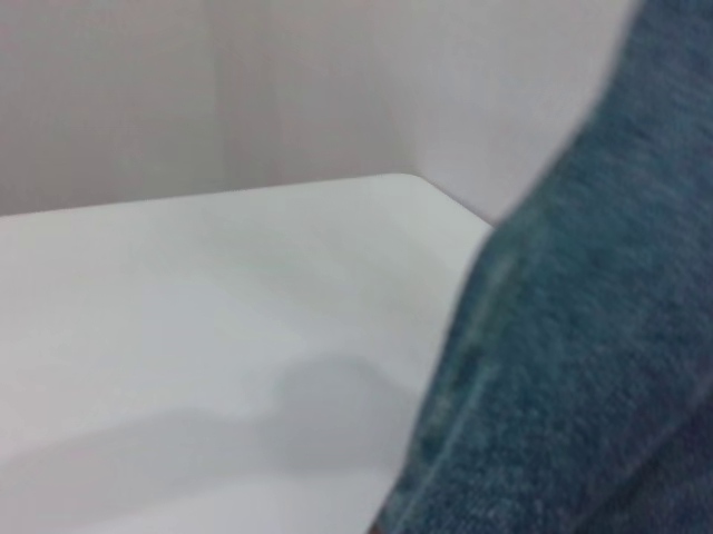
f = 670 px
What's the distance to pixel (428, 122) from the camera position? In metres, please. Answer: Looks like 0.653m.
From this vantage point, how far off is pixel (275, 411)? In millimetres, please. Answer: It's roughly 376mm from the lens.
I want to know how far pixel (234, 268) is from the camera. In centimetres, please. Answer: The depth is 52.1cm.
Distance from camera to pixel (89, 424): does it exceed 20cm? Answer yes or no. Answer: Yes
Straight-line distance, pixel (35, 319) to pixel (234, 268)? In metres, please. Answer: Approximately 0.141m.
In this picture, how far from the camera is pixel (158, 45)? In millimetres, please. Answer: I'd say 936mm.
